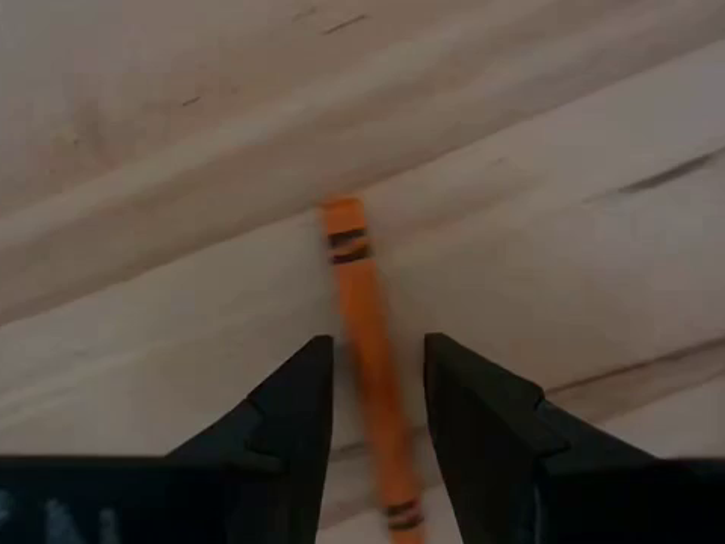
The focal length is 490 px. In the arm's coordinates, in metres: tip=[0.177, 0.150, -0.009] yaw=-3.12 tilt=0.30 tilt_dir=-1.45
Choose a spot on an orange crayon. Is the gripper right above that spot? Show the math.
Orange crayon: at (355, 271)
Where the gripper would land: (387, 359)
Error right in the image ≈ -0.008 m
Error up in the image ≈ 0.020 m
Image right, in the arm's axes = (cos(yaw), sin(yaw)) = (cos(-3.12), sin(-3.12)) = (-1.000, -0.022)
Image up, in the arm's axes = (-sin(yaw), cos(yaw)) = (0.022, -1.000)
Move = error right × image right + error up × image up = -0.008 × (-1.000, -0.022) + 0.020 × (0.022, -1.000) = (0.008, -0.020) m
Target = tip + move = (0.177, 0.150) + (0.008, -0.020) = (0.185, 0.130) m
Distance to move = √(0.008² + (-0.020)²) = 0.022 m
Lined up (within 0.02 m)? 0.022 ≥ 0.02, so no
